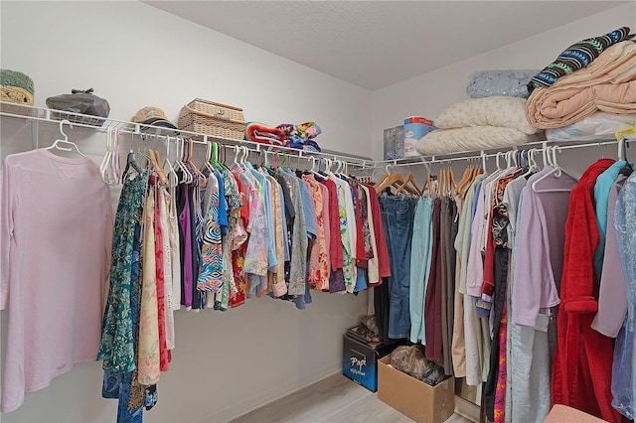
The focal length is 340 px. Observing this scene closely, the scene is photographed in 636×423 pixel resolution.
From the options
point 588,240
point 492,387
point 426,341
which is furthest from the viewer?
point 426,341

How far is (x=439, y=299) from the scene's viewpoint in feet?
6.82

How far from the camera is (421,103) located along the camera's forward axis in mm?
2750

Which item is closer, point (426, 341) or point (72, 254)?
point (72, 254)

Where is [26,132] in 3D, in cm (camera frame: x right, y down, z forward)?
(-133, -36, 155)

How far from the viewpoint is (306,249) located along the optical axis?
1864 mm

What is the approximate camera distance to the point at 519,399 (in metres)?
1.62

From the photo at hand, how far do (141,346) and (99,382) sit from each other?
68 cm

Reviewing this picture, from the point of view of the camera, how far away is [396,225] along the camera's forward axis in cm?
236

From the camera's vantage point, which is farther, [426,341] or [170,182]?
[426,341]

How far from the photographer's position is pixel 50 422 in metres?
1.62

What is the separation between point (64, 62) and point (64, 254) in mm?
944

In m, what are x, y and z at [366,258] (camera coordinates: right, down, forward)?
(0.30, 0.29, 2.09)

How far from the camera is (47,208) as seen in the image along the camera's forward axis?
139 cm

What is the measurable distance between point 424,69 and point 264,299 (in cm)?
213

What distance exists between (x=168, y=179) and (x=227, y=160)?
1.96 feet

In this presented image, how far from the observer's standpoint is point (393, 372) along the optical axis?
2354mm

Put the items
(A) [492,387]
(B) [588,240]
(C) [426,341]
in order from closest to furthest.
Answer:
(B) [588,240]
(A) [492,387]
(C) [426,341]

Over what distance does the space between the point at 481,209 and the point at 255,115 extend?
1.55m

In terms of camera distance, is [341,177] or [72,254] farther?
[341,177]

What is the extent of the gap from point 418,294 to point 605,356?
97cm

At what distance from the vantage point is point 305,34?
2164 millimetres

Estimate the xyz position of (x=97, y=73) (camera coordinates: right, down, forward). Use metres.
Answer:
(-1.13, -0.70, 1.73)
